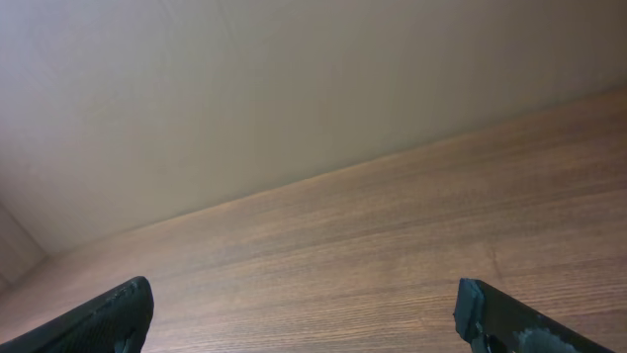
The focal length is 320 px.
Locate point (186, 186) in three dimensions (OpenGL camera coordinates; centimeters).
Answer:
(-29.4, -2.3, -73.8)

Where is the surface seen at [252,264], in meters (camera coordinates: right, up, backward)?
(-0.089, -0.129, -0.467)

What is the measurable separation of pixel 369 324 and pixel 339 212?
21.5 centimetres

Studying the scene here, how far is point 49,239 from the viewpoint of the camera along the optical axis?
897mm

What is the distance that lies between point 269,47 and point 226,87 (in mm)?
114

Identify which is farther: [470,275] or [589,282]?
[470,275]

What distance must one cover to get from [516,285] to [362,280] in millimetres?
146

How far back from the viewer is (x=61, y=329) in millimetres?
61

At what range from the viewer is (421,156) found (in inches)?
21.75

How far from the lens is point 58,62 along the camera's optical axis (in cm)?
64.0

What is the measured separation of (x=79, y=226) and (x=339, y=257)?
80.5 centimetres

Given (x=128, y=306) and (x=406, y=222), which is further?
(x=406, y=222)

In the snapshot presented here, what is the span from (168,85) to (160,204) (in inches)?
11.81

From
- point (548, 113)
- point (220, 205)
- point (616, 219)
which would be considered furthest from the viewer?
point (220, 205)

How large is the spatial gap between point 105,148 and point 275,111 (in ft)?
1.381

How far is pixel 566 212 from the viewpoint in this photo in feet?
1.080

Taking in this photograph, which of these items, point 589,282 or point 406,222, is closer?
point 589,282

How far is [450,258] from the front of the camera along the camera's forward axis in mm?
335

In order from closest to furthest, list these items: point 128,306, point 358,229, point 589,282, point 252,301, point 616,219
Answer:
point 128,306 < point 589,282 < point 616,219 < point 252,301 < point 358,229

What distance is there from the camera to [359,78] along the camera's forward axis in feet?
1.866

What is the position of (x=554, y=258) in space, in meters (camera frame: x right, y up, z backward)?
(0.217, -0.074, -0.288)

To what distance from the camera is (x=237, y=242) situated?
0.542m

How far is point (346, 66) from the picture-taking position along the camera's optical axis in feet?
1.843
